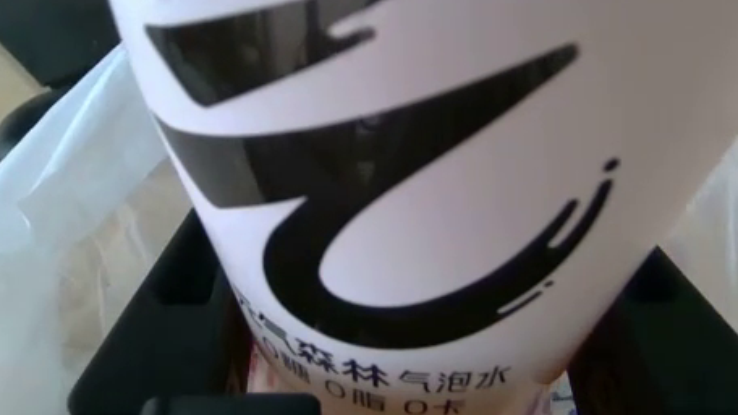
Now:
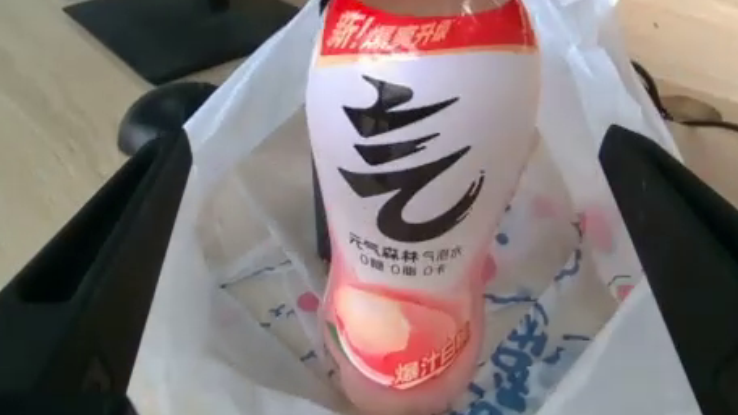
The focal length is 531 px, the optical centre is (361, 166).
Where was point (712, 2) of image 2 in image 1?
out of view
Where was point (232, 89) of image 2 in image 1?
[84, 99]
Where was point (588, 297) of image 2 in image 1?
hidden
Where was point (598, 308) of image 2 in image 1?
out of view
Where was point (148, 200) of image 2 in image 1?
on the gripper
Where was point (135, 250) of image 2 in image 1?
on the gripper
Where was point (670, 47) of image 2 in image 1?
hidden
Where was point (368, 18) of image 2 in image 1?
out of view
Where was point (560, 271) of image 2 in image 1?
hidden
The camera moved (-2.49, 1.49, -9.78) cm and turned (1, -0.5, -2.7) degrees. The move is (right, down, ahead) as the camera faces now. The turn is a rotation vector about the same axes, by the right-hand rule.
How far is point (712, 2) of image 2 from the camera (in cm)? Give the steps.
Match in image 1: out of view, so can't triangulate
Estimated depth ≈ 39.1 cm
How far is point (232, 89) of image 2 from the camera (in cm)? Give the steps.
Match in image 1: (84, 99)
Lens distortion: small
Corrected for the turn = (84, 99) rotated by (-1, 0.5, 2.7) degrees = (94, 96)
Disparity in x = 94 - 232 = -138 px
Pixels from centre = 94 - 361 = -267 px
Depth = (focal length · move right - pixels from centre · move ahead) / disparity = (531 · (-2.49) - (-267) · (-9.78)) / (-138) = (-1322.19 - 2611.26) / (-138) = -3933.45 / (-138) = 28.5 cm
